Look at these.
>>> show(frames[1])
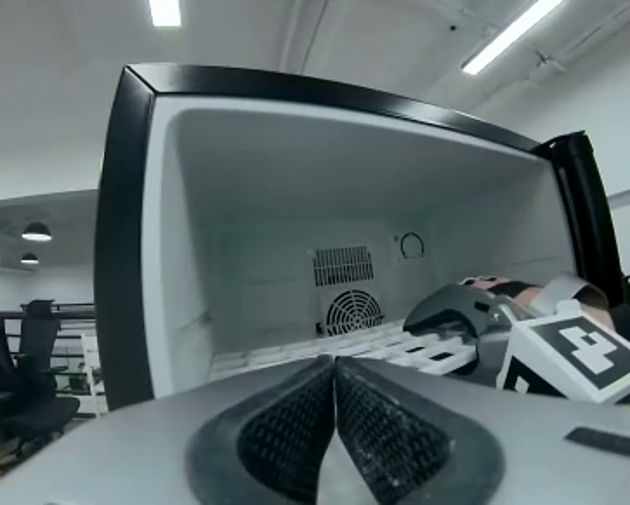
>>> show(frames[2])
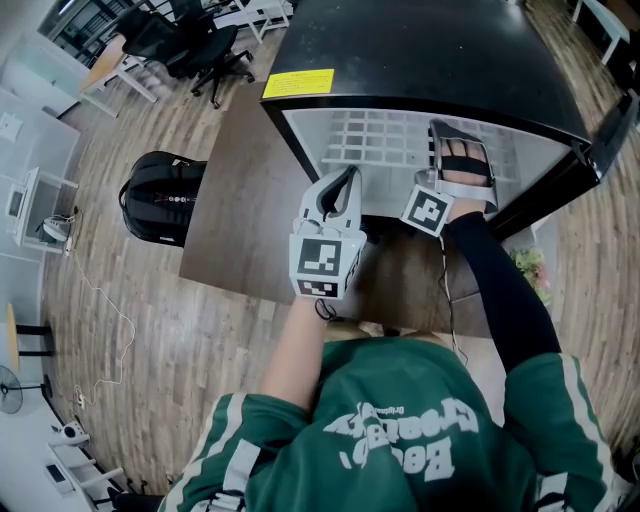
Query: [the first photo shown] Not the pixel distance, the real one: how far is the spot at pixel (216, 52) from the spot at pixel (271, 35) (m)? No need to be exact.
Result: roughly 0.6 m
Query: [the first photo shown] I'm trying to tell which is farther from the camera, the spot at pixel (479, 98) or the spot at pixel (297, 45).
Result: the spot at pixel (479, 98)
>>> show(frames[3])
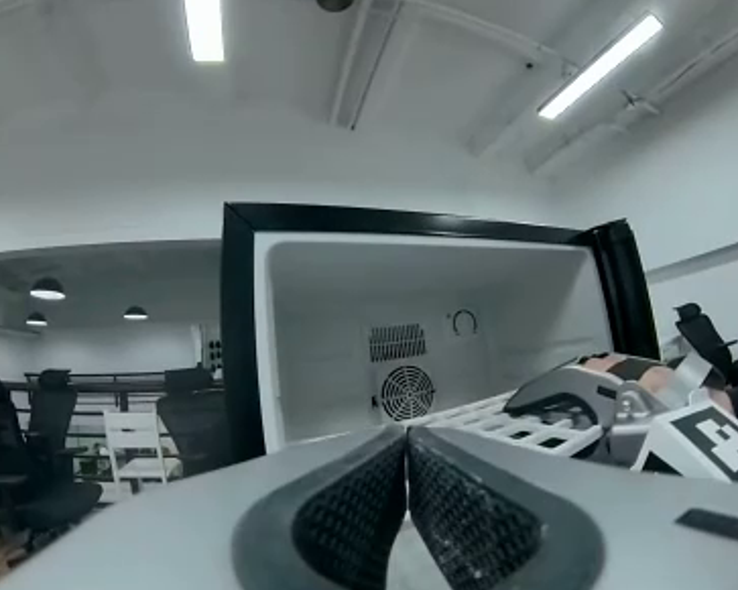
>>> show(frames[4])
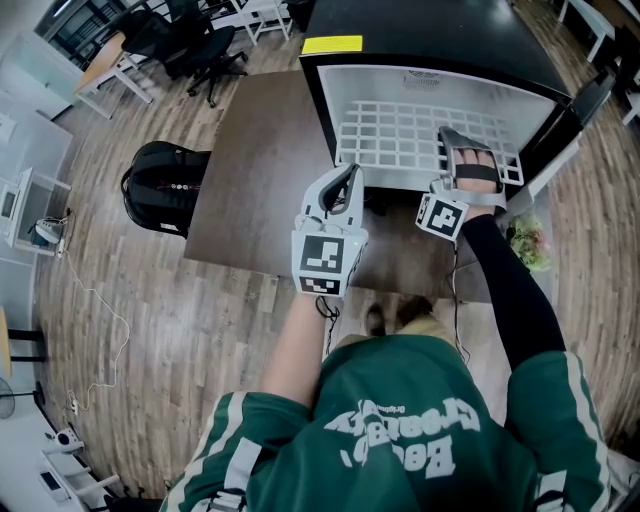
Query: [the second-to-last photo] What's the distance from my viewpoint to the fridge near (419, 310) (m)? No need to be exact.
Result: roughly 0.5 m
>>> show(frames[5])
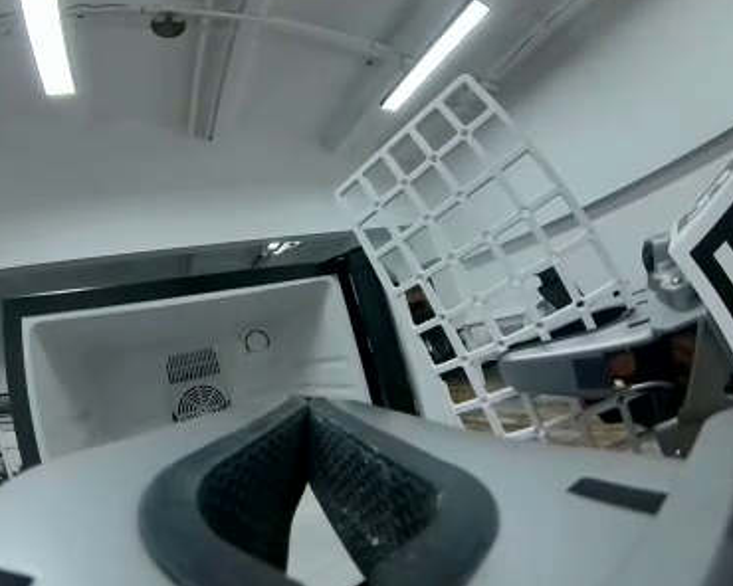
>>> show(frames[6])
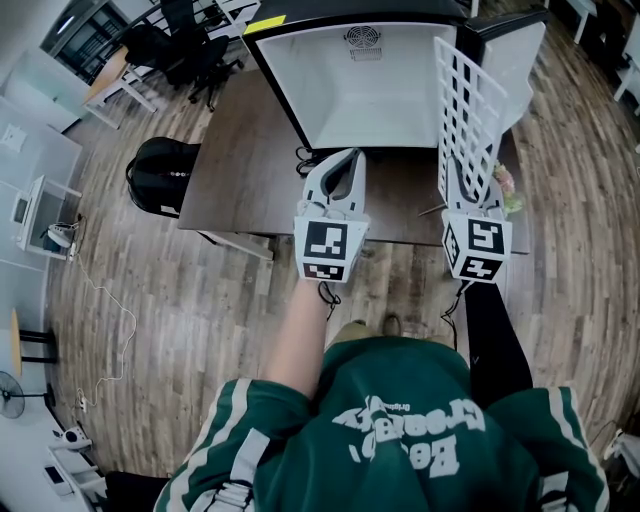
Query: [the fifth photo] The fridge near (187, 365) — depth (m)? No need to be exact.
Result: roughly 0.4 m
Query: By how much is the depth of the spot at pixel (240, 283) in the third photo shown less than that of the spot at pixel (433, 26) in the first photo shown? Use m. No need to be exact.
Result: 1.8 m
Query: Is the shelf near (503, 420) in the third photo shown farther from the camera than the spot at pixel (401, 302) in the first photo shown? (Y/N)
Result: N
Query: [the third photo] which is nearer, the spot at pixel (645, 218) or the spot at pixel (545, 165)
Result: the spot at pixel (645, 218)
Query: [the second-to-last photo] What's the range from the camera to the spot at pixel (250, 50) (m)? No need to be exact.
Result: roughly 1.8 m
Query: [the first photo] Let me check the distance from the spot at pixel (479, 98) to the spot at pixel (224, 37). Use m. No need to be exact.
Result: roughly 3.3 m
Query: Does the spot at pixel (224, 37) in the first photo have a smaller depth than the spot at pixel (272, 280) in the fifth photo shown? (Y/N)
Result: N
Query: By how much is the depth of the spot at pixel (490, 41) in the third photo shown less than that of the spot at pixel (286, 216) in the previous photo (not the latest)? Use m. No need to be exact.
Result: 1.0 m
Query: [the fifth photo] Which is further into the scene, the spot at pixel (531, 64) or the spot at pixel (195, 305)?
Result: the spot at pixel (531, 64)
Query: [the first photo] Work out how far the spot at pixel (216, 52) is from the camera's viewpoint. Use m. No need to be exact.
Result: roughly 2.2 m
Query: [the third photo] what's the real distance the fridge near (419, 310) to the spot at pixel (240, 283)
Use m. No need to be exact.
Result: roughly 0.3 m
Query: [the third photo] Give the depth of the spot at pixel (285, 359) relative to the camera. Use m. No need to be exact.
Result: roughly 0.4 m
